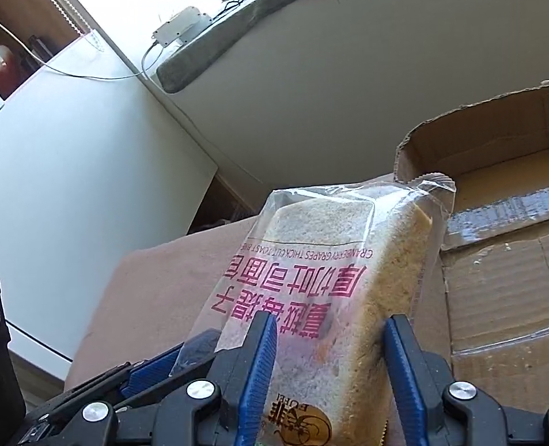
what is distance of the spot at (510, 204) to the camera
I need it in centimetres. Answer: The camera sees the spot at (510, 204) at a depth of 23.2 centimetres.
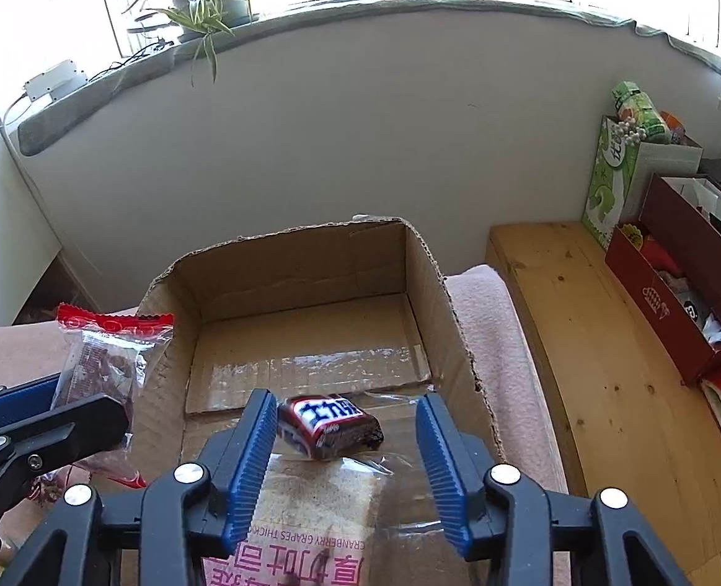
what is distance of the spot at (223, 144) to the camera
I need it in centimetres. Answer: The camera sees the spot at (223, 144) at a depth of 58.2 centimetres.
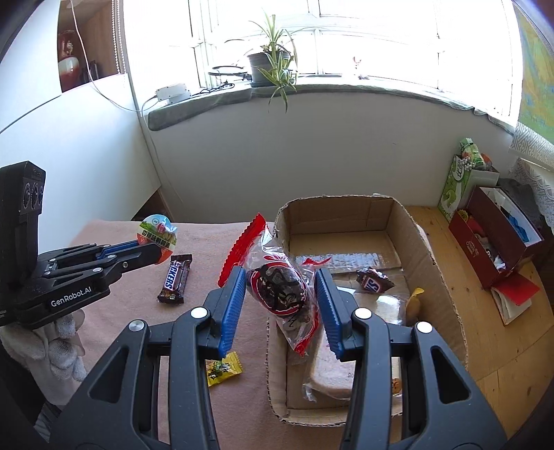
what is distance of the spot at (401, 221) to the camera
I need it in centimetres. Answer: The camera sees the spot at (401, 221) at a depth of 25.7 centimetres.
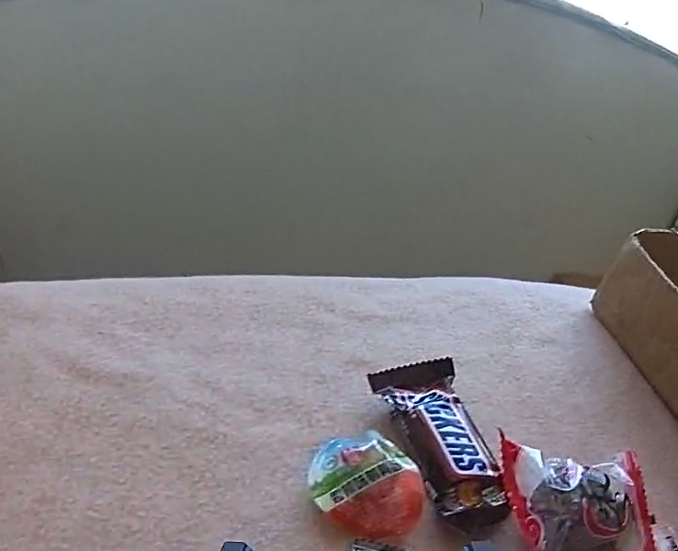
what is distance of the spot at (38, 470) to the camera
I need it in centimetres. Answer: The camera sees the spot at (38, 470) at a depth of 18.6 centimetres.
